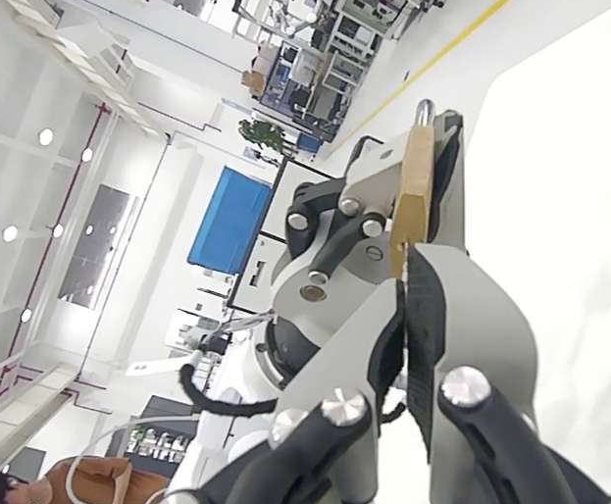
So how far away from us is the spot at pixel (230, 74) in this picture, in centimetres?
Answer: 521.2cm
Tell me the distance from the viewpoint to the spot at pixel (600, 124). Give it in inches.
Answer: 14.5in
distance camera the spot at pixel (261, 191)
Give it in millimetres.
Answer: 2127mm
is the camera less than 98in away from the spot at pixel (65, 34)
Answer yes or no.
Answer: no
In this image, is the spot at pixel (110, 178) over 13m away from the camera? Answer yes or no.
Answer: no
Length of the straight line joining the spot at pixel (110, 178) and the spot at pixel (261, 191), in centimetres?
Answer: 480.4cm
